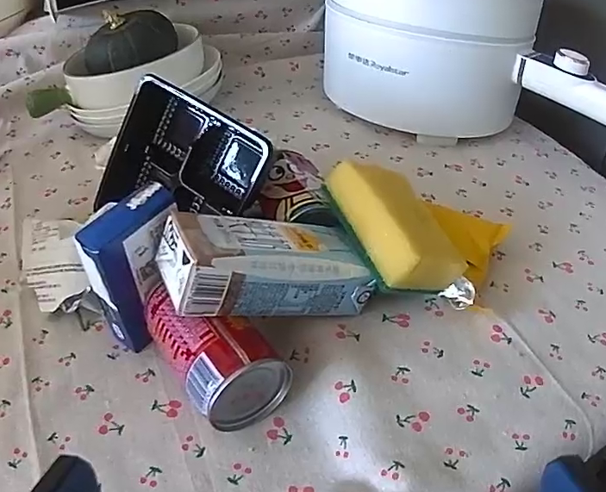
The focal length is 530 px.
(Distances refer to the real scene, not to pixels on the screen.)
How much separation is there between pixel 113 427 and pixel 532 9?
494mm

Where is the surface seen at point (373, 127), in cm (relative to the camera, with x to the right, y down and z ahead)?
(7.1, -12.2, 53.3)

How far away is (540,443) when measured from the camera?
24.8 cm

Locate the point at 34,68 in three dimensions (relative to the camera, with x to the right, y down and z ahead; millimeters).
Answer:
(-323, -224, 563)

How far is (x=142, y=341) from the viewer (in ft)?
1.023

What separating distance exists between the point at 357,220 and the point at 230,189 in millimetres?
83

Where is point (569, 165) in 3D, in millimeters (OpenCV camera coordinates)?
(277, -91, 503)

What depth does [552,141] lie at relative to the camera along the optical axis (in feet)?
1.796

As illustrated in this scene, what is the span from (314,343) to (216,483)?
0.099 metres

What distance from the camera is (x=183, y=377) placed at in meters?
0.265

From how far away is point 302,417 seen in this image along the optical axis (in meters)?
0.282

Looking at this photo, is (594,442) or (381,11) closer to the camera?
(594,442)

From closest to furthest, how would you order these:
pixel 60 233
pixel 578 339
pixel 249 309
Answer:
pixel 249 309, pixel 578 339, pixel 60 233

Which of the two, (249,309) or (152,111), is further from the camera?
(152,111)

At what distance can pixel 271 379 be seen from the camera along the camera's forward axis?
270 mm

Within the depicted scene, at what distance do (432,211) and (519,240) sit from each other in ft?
0.267

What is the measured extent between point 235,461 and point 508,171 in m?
0.370

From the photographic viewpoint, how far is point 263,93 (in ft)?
1.936

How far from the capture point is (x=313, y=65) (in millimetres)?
645

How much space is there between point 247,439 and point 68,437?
10.4 cm

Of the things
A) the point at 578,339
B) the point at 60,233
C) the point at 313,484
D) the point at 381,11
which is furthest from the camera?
the point at 381,11

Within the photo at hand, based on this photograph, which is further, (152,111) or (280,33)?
(280,33)

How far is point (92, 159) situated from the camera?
0.488 metres
